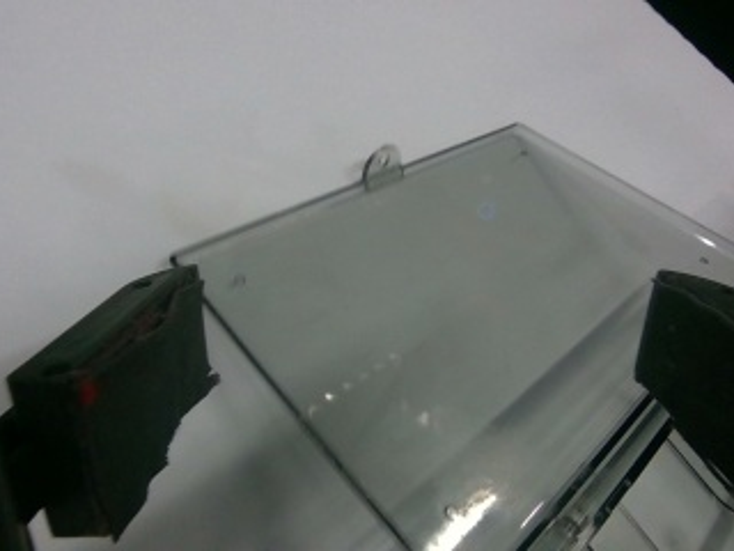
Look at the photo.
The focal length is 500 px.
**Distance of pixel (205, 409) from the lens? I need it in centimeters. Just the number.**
14

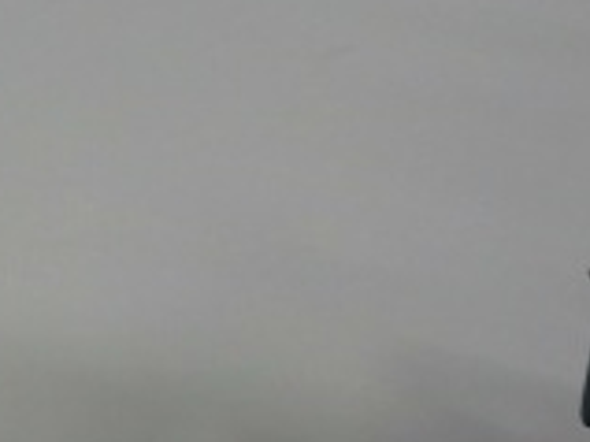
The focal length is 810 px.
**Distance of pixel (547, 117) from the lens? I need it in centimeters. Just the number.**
21

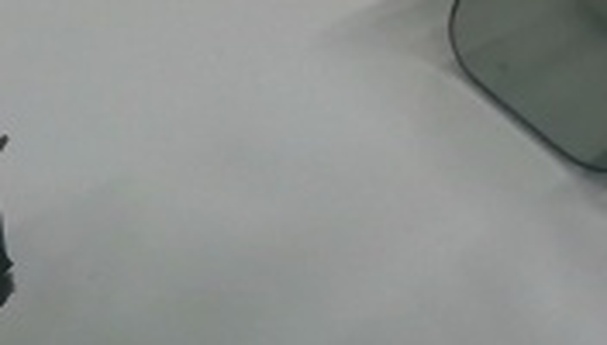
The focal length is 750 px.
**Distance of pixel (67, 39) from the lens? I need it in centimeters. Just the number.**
18

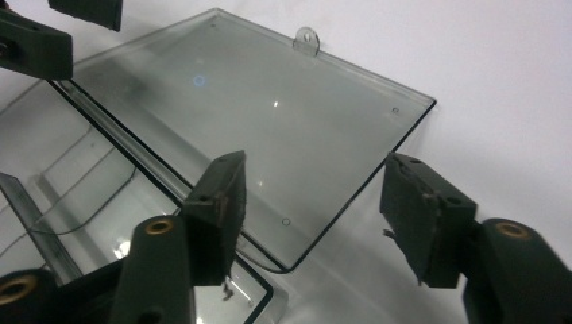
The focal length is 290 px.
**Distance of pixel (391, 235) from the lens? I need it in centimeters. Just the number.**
13

